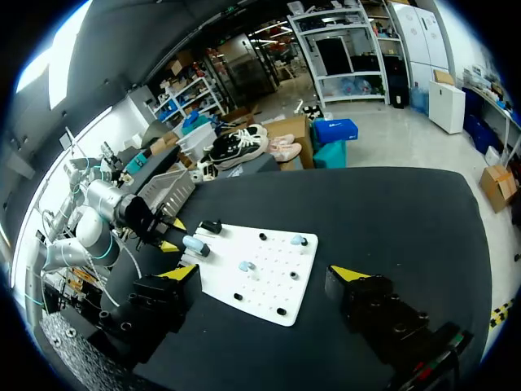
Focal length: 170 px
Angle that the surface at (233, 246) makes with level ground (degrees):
0°
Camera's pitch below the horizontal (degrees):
39°
